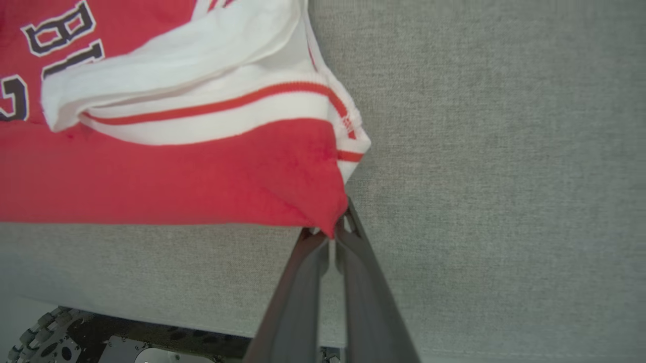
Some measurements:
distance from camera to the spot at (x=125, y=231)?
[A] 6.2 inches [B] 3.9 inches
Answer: A
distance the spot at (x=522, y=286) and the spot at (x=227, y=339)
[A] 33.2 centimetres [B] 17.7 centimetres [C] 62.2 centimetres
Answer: B
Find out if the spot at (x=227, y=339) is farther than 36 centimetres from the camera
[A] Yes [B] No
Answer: B
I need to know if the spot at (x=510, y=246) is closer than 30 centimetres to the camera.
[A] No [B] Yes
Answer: B
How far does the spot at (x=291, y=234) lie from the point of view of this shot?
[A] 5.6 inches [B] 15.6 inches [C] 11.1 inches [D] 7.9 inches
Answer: A
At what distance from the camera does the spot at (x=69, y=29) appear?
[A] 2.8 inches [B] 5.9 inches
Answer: B
